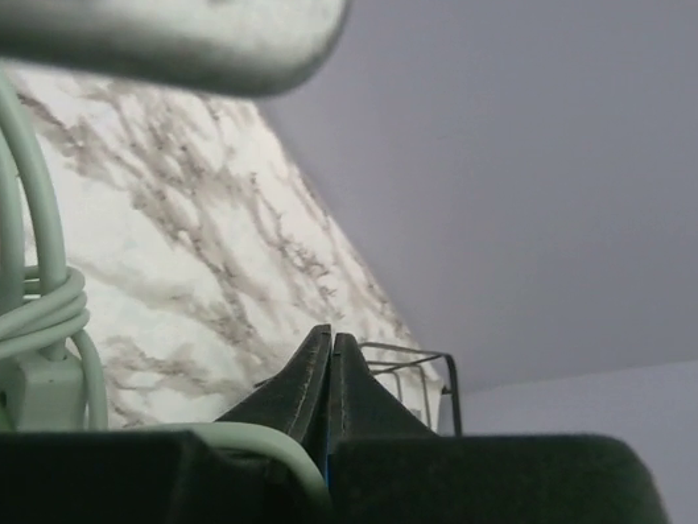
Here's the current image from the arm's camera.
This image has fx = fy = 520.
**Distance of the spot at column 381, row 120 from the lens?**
About 57.0 cm from the camera.

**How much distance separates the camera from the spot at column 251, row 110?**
57.2 cm, roughly.

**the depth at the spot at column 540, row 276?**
66.0 cm from the camera.

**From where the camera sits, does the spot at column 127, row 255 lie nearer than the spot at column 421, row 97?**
yep

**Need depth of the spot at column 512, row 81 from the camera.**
Around 51.1 cm.

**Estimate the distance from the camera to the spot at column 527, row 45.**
About 48.7 cm.

